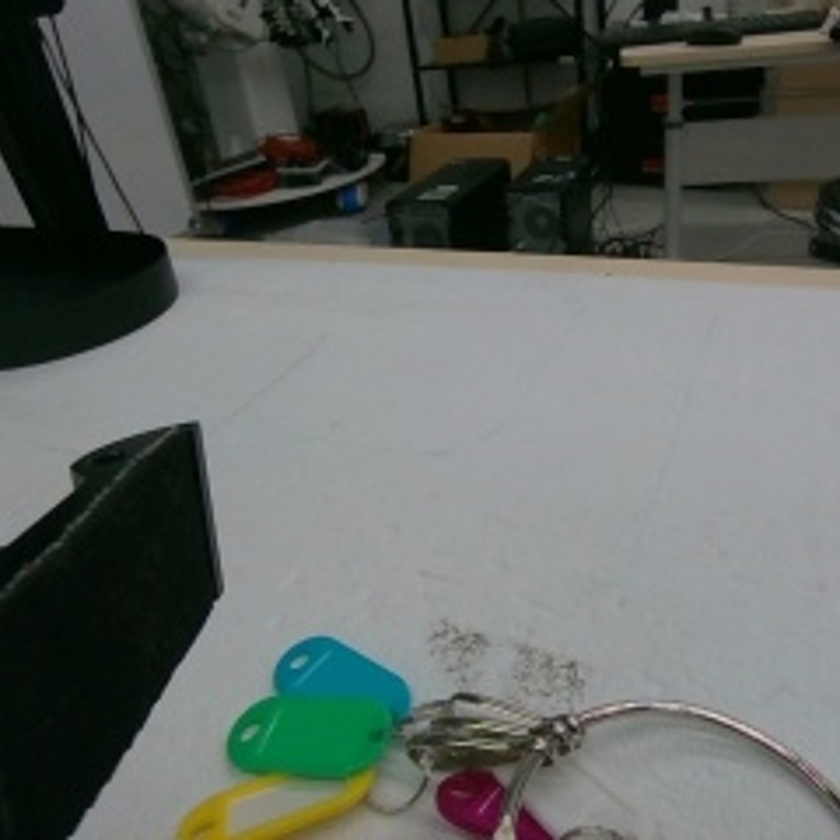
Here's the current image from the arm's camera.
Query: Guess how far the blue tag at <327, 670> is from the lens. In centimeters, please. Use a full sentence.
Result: Looking through the camera, the blue tag at <327, 670> is about 21.9 cm away.
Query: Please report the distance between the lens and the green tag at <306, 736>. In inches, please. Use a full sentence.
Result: In camera coordinates, the green tag at <306, 736> has a depth of 7.8 in.
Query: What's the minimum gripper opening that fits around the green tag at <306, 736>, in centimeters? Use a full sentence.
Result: The physical width of the green tag at <306, 736> comes out to 2.0 cm.
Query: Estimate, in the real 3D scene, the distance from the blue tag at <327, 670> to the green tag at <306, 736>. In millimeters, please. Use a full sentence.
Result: The Euclidean distance from the blue tag at <327, 670> to the green tag at <306, 736> measures 24 mm.
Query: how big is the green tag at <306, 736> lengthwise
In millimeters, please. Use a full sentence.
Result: In real life, the green tag at <306, 736> is about 44 mm long.
